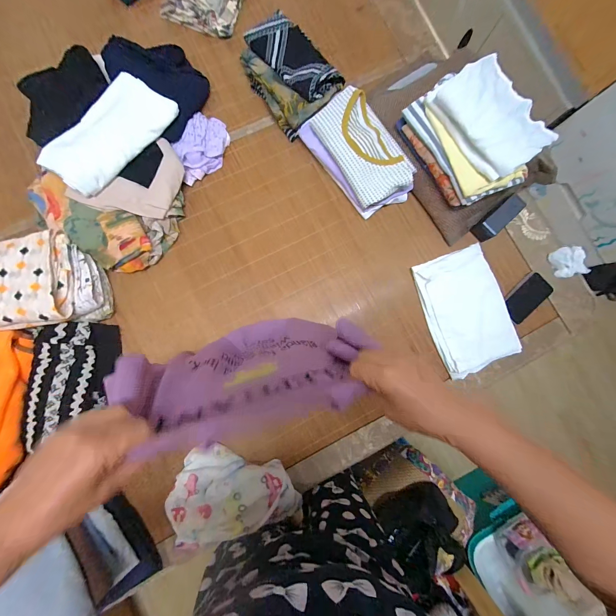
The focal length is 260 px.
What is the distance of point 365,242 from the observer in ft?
2.313

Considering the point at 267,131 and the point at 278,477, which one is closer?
the point at 278,477

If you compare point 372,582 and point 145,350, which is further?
point 145,350

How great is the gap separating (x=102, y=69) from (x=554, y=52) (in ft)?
4.664

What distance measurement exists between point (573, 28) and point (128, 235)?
1505 mm

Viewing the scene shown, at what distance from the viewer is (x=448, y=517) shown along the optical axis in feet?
2.617

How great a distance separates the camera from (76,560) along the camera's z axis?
1.593 ft

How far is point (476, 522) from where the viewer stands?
83.8 cm

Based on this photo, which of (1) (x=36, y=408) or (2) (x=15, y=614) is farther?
(1) (x=36, y=408)

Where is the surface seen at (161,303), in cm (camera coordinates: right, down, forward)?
(-37.5, -1.0, 67.5)

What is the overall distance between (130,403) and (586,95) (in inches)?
60.12

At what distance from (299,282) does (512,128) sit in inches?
21.83

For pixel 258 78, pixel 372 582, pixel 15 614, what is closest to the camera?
pixel 372 582

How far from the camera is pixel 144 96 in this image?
620 mm

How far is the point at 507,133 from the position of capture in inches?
21.12

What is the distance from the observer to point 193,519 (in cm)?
56.8

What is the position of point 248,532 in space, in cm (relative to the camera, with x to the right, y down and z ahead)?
(-12.4, 47.3, 55.6)

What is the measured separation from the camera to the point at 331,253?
698 mm

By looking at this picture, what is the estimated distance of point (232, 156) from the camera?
0.706 meters

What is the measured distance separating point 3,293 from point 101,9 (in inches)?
32.65

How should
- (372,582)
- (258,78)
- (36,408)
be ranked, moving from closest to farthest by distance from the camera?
(372,582) < (36,408) < (258,78)

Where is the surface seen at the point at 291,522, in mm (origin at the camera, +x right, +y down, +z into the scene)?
(-36, 479, 589)

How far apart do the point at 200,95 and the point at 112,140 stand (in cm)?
27.1
